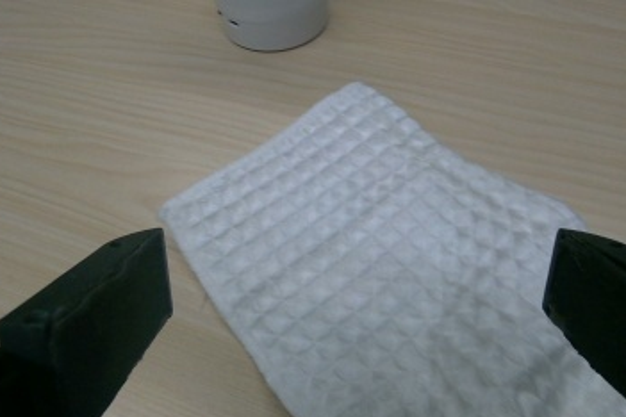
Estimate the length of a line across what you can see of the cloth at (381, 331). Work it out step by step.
Actual span ≈ 16.7 cm
Opposite edges: (280, 398), (569, 208)
Span in the image = √((569 - 280)² + (398 - 208)²) = 346 px
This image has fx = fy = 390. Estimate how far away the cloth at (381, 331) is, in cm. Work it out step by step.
Distance = focal length × actual span / span in the image = 390 × 16.7 / 346 = 18.8 cm
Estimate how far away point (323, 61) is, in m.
0.276
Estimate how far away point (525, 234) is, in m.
0.190
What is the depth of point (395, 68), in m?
0.268
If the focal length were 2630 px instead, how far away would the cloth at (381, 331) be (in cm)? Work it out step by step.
Distance = focal length × actual span / span in the image = 2630 × 16.7 / 346 = 126.9 cm
